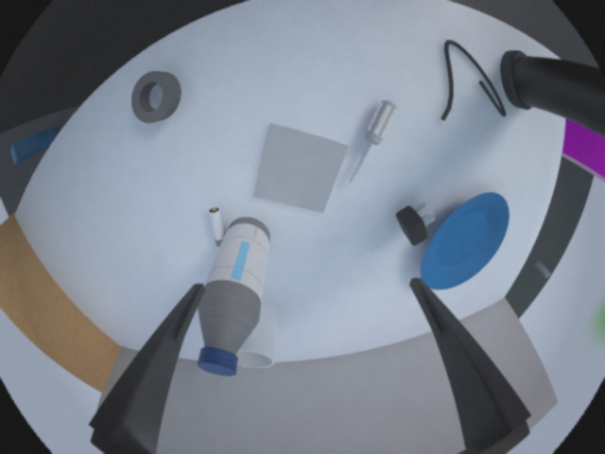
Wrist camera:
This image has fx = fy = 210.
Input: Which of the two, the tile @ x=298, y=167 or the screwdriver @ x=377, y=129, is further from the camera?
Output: tile
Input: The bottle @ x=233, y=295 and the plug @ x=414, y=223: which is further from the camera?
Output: plug
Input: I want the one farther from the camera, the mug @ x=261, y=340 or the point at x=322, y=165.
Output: mug @ x=261, y=340
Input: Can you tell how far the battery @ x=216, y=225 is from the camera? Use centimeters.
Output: 24
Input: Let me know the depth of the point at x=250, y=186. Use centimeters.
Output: 23
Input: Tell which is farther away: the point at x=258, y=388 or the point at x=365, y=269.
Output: point at x=258, y=388
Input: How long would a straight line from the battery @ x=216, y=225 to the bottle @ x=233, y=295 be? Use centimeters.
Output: 11
